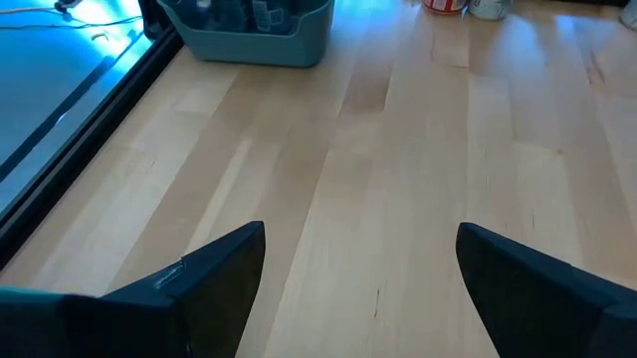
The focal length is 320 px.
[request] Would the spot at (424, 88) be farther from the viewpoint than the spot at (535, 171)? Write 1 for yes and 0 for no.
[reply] 1
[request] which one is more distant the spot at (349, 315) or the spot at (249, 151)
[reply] The spot at (249, 151)
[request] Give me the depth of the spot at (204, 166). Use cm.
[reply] 32.8 centimeters
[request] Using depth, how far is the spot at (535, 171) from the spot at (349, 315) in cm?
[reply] 23.2 centimeters
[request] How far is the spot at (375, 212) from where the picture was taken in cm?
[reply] 29.6 centimeters
